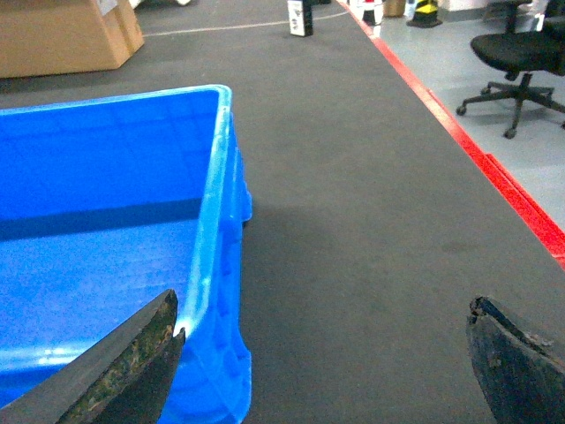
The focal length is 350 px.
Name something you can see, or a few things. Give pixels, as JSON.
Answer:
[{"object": "office chair", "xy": [521, 63]}]

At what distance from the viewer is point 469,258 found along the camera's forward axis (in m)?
0.412

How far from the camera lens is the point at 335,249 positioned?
0.441m

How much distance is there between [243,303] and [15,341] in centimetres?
24.8

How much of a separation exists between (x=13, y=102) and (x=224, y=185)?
0.939m

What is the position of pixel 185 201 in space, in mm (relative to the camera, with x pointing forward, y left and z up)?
(508, 149, 24)

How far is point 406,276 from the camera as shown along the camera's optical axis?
1.315 feet

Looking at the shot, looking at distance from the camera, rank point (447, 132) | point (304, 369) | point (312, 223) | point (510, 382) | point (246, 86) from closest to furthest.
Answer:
point (510, 382) < point (304, 369) < point (312, 223) < point (447, 132) < point (246, 86)

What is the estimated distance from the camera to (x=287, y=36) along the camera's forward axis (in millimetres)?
1143

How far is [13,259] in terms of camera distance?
0.464 metres

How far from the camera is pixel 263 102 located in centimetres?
80.1

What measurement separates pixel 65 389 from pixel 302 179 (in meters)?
0.507

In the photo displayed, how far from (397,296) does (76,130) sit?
420mm

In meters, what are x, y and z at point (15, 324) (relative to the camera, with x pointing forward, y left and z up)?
(0.395, 0.307, -0.119)

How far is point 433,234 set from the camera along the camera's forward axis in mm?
447

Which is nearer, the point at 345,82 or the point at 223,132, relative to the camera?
the point at 223,132

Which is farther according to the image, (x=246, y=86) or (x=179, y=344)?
(x=246, y=86)

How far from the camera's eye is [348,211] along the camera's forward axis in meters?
0.494
